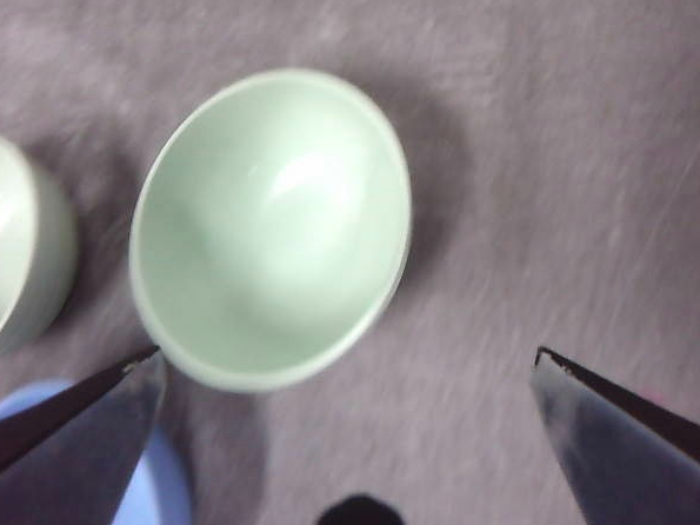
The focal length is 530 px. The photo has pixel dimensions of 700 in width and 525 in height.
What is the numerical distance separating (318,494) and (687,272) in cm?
19.1

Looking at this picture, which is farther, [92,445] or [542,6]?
[542,6]

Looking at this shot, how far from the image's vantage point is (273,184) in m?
0.286

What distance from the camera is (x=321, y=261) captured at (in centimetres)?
27.3

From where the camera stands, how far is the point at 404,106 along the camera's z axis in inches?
10.88

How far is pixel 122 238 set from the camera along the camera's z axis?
331 mm

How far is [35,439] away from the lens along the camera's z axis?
0.085m

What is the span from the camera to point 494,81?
10.27 inches

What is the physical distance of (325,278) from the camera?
27.0cm

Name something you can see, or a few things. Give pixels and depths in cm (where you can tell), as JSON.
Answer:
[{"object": "targeted green bowl", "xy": [273, 230], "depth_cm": 28.6}, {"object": "blue bowl", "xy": [144, 485]}]

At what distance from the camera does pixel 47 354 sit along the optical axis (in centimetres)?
33.4

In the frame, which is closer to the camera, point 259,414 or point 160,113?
point 259,414

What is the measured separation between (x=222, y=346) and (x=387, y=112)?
0.478ft

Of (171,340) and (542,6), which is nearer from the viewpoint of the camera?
(171,340)

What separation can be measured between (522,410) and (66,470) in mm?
187

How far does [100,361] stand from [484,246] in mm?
233

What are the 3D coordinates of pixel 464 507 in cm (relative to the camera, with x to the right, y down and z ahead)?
(4.9, 10.6, 23.2)

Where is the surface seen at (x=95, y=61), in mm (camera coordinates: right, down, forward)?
(-175, -138, 367)
